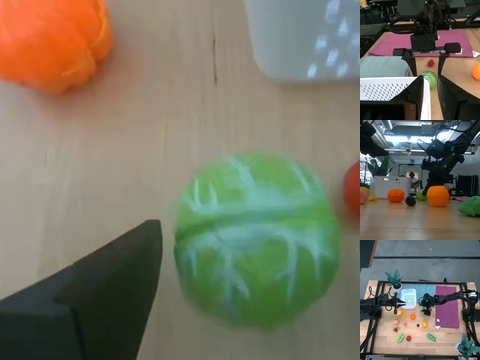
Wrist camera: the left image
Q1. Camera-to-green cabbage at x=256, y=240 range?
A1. Approx. 3.5 inches.

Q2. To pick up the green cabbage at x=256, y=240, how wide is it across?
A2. Approx. 1.8 inches.

